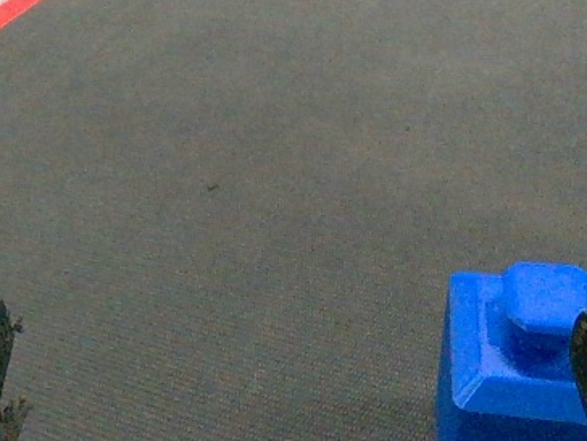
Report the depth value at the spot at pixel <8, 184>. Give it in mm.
366 mm
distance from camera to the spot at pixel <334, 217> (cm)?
32.3 cm
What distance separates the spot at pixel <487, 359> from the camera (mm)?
168 mm
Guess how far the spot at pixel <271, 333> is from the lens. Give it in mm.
274 mm
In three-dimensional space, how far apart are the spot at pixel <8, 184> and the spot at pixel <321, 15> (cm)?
27.2 cm
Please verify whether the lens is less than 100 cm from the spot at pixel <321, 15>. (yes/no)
yes
